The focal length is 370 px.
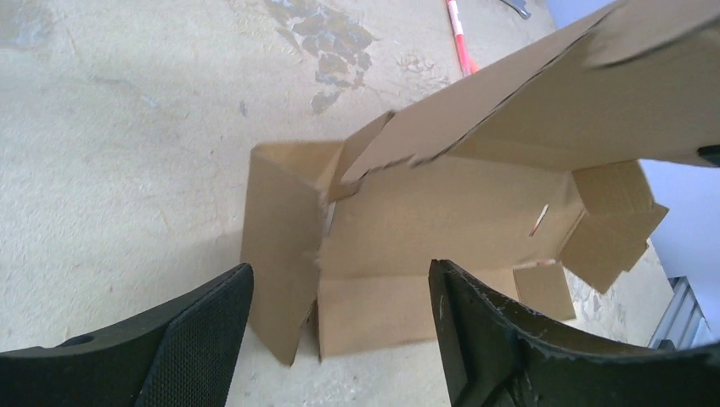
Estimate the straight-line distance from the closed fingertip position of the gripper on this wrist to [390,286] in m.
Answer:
0.113

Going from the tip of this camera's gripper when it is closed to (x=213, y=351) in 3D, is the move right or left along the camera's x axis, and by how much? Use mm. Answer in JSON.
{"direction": "left", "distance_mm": 35}

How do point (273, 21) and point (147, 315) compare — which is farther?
point (273, 21)

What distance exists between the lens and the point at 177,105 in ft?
0.687

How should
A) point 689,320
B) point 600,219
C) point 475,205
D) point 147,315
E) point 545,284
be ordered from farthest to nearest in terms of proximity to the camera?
point 689,320 → point 545,284 → point 600,219 → point 475,205 → point 147,315

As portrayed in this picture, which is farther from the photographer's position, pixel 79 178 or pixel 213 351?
pixel 79 178

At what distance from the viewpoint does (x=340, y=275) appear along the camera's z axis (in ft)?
0.772

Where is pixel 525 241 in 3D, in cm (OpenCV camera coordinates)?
(13.0, 2.8, 29.5)

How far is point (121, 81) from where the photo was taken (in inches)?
7.70

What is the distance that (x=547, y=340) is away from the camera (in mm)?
71

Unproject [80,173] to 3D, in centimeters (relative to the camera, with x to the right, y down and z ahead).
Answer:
(-13.7, -1.6, 17.3)

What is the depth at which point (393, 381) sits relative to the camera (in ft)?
0.791

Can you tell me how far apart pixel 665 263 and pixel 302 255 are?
2.499 ft

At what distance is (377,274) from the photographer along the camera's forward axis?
24.9cm

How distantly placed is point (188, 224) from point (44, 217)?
59 millimetres

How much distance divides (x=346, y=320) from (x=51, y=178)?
6.71 inches

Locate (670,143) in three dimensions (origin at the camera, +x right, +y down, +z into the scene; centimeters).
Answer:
(15.1, -3.1, 17.9)

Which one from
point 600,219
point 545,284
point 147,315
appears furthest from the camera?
point 545,284

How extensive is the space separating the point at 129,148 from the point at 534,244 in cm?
29.3

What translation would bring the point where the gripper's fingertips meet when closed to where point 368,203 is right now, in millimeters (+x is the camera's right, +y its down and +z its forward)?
(9, -26, 67)

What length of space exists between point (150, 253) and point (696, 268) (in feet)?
2.665

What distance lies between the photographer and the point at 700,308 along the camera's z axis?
632 mm

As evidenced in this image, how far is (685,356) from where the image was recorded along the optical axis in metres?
0.039

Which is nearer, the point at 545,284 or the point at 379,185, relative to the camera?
the point at 379,185

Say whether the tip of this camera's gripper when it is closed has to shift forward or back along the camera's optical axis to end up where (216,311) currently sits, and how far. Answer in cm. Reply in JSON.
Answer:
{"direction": "back", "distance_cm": 4.3}

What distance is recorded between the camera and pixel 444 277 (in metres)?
0.127
